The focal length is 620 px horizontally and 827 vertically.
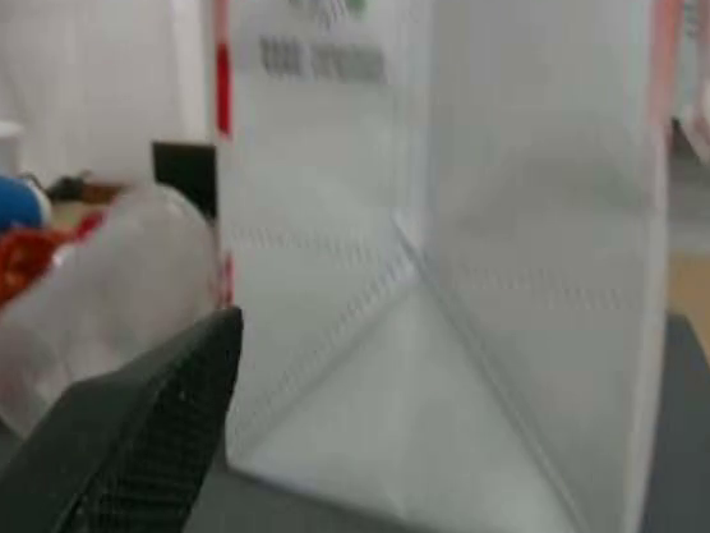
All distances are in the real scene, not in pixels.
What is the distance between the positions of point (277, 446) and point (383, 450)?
5.5 cm

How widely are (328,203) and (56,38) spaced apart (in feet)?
2.72

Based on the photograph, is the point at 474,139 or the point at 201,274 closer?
the point at 474,139

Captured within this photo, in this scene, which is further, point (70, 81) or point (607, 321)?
point (70, 81)

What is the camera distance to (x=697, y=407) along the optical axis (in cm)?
35.3

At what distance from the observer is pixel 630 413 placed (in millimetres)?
206

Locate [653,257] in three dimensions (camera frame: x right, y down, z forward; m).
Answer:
(0.101, -0.002, 0.196)

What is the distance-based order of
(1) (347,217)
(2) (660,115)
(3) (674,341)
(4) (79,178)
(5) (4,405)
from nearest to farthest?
(2) (660,115)
(1) (347,217)
(5) (4,405)
(3) (674,341)
(4) (79,178)

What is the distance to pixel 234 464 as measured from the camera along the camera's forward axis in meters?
0.31

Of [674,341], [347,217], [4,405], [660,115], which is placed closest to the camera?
[660,115]

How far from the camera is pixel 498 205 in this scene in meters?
0.23

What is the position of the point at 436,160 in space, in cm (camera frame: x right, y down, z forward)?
(3.3, -3.1, 24.1)

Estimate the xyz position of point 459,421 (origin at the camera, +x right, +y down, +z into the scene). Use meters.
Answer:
(0.043, 0.048, 0.247)

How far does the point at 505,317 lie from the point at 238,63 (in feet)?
0.46

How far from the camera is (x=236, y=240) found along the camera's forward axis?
11.29 inches

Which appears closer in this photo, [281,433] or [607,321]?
[607,321]

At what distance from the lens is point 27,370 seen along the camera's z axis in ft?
1.13

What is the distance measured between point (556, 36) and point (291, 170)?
0.12m

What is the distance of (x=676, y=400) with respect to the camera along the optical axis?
1.184 feet

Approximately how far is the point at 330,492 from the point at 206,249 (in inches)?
7.21

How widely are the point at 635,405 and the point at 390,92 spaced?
12.9cm

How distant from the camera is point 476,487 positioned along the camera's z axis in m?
0.24

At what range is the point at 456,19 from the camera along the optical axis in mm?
229
